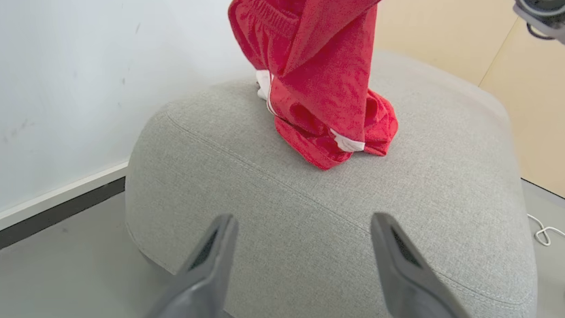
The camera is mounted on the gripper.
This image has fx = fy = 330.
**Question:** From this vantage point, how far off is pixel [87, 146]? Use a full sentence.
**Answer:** In camera coordinates, pixel [87, 146] has a depth of 25.3 inches.

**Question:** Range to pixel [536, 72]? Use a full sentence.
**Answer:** The range from the camera to pixel [536, 72] is 49.8 inches.

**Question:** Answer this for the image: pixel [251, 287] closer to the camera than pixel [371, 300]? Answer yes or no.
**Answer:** no

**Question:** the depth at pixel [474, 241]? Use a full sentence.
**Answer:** Pixel [474, 241] sits 13.9 inches from the camera.

